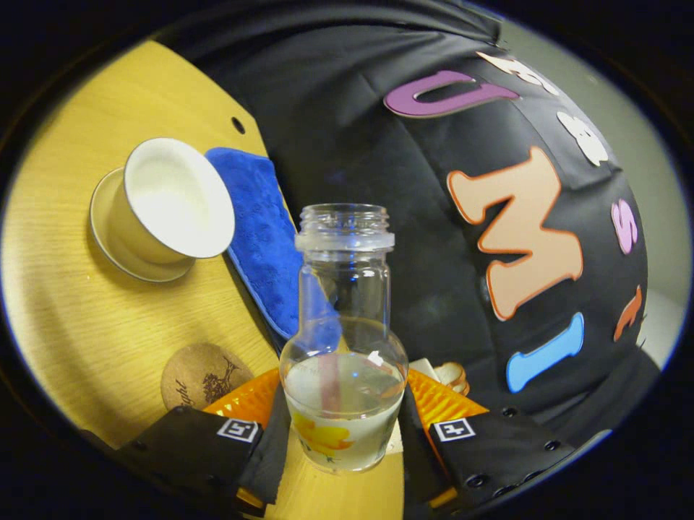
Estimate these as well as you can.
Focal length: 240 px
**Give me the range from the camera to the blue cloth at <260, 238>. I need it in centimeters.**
Somewhere near 27.6 cm.

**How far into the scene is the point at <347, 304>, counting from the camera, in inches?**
Maybe 3.5 in.

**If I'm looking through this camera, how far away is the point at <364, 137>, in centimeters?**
That's 49.1 cm.

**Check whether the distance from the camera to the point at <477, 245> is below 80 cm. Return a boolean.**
true

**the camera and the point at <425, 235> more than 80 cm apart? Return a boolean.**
false

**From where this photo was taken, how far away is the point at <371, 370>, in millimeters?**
The point at <371, 370> sits about 86 mm away.

